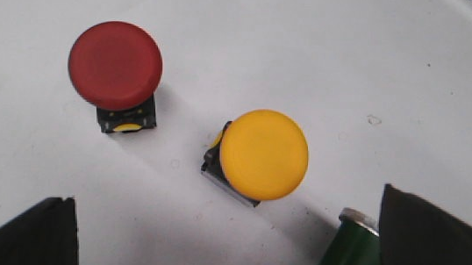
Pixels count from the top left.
**From the camera's view, which side of the yellow button at (263, 153) should I push, left or right, to slide it toward the red button at (114, 68)?**
Right.

**With pixel x increasing to the right, is the red button at (114, 68)'s x-coordinate minus the image centre's x negative or positive?**
Negative.

